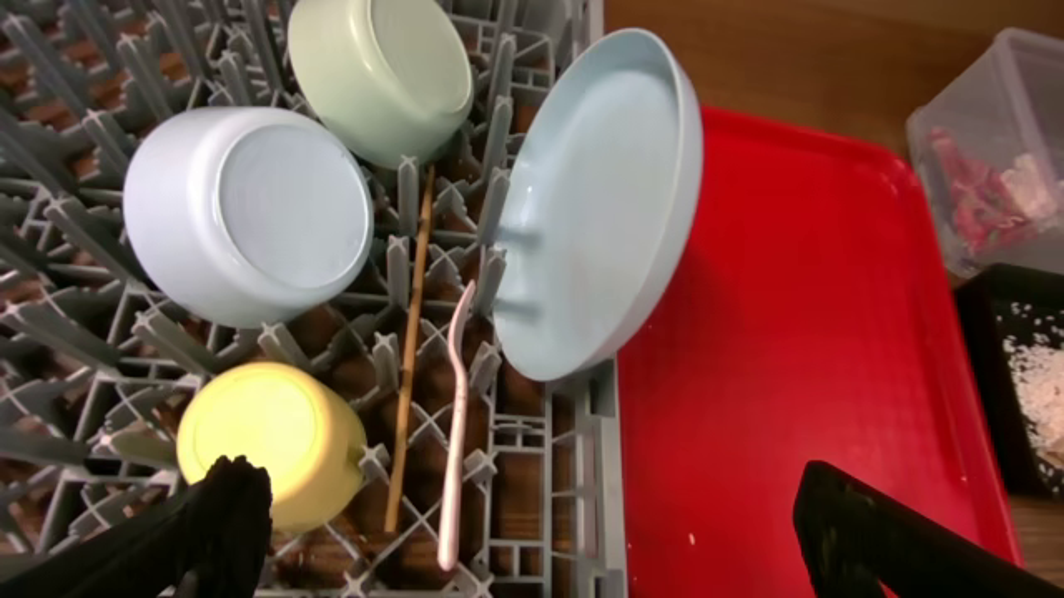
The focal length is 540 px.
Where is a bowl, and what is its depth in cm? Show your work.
Position in the image: (245, 196)
Edges: (247, 108), (247, 328)
Apparent span = 328 - 108 = 220 px
True span ≈ 10.4 cm
Distance from the camera = focal length * true span / apparent span = 540 * 10.4 / 220 = 25.5 cm
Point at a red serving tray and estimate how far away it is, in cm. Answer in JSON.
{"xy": [792, 366], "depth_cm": 40.2}
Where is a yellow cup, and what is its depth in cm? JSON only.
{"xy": [268, 416], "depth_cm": 21.0}
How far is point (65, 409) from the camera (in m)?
0.294
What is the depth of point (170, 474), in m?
0.280
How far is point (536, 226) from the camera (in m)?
0.361
